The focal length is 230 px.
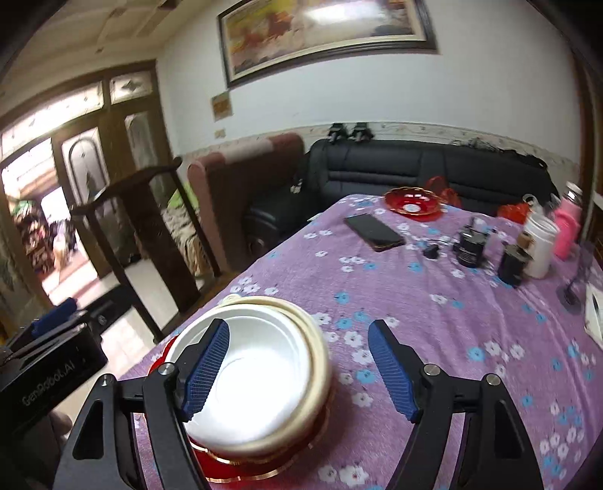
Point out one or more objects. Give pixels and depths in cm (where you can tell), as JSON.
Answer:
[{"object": "white cup", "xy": [541, 245]}, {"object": "white bowl", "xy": [256, 373], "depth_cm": 20.5}, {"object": "black phone", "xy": [375, 232], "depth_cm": 47.9}, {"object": "wooden chair", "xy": [151, 226], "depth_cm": 63.7}, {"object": "pink bottle", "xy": [569, 222]}, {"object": "purple flowered cloth", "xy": [433, 320], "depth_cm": 26.8}]

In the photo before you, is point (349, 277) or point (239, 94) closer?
point (349, 277)

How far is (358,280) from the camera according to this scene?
1.197 ft

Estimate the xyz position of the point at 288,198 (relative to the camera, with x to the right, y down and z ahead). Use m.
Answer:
(-0.063, -0.400, 1.463)

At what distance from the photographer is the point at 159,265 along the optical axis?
26.03 inches

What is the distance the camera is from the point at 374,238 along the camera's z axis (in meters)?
0.458

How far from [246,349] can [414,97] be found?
171.7cm

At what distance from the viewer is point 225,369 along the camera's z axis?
8.40 inches

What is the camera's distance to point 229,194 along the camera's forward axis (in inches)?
50.56

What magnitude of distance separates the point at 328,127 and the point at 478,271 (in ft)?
5.411

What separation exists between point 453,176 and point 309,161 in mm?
991

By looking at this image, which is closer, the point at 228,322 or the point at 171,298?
the point at 228,322

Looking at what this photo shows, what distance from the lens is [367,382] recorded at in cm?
22.2

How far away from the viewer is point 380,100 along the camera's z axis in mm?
1265

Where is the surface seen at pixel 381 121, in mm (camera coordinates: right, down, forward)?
(598, -986, 1354)

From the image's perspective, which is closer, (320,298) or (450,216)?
(320,298)

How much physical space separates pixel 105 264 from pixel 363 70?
3338mm

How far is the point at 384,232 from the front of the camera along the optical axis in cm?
47.3
